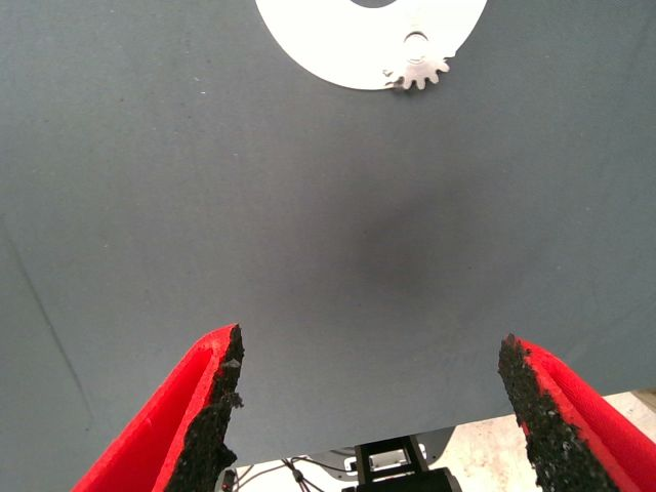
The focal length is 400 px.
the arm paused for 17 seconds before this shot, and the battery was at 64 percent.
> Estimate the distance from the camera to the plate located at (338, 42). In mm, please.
About 239 mm.
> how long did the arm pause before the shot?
it paused for 17 seconds.
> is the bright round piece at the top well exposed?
not really, it's so bright that it looks washed out to white.
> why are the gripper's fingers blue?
they aren't blue, they're red with rough black pads on the inner edges.
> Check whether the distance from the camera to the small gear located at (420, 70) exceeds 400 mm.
No.
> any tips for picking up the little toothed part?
grip it gently by its edges
